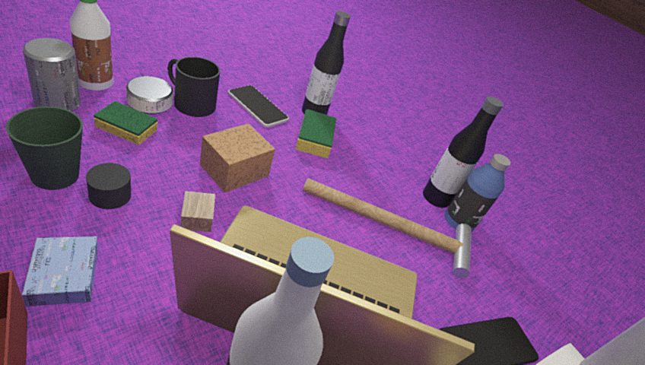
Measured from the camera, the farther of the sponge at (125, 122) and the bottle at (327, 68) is the bottle.
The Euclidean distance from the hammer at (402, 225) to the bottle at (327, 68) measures 36.0cm.
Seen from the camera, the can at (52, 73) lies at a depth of 70.9cm.
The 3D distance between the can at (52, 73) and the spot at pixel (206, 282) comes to 49.2cm.
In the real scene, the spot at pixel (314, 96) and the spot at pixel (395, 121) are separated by 23.3cm, point to point.
